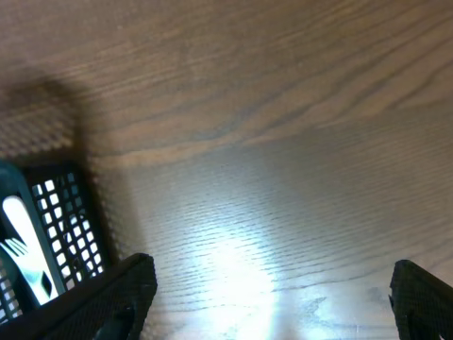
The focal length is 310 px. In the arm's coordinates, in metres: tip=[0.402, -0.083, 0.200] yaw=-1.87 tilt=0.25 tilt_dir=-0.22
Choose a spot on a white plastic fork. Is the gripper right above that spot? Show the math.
White plastic fork: at (16, 249)
Where the gripper would land: (276, 166)
Offset right in the picture ≈ -0.272 m
Offset up in the picture ≈ -0.090 m
Picture right, in the arm's axes = (cos(yaw), sin(yaw)) = (cos(-1.87), sin(-1.87)) = (-0.295, -0.956)
Picture up, in the arm's axes = (-sin(yaw), cos(yaw)) = (0.956, -0.295)
Move = offset right · picture right + offset up · picture up = -0.272 · (-0.295, -0.956) + (-0.090) · (0.956, -0.295) = (-0.006, 0.287) m
Target = tip + move = (0.402, -0.083) + (-0.006, 0.287) = (0.396, 0.204) m
Length of the move = √((-0.006)² + 0.287²) = 0.287 m
Lined up (within 0.02 m)? 0.287 ≥ 0.02, so no
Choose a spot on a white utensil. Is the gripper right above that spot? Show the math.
White utensil: at (14, 208)
Where the gripper would land: (276, 166)
Offset right in the picture ≈ -0.270 m
Offset up in the picture ≈ -0.045 m
Picture right, in the arm's axes = (cos(yaw), sin(yaw)) = (cos(-1.87), sin(-1.87)) = (-0.295, -0.956)
Picture up, in the arm's axes = (-sin(yaw), cos(yaw)) = (0.956, -0.295)
Move = offset right · picture right + offset up · picture up = -0.270 · (-0.295, -0.956) + (-0.045) · (0.956, -0.295) = (0.037, 0.271) m
Target = tip + move = (0.402, -0.083) + (0.037, 0.271) = (0.439, 0.188) m
Length of the move = √(0.037² + 0.271²) = 0.274 m
Lined up (within 0.02 m)? 0.274 ≥ 0.02, so no
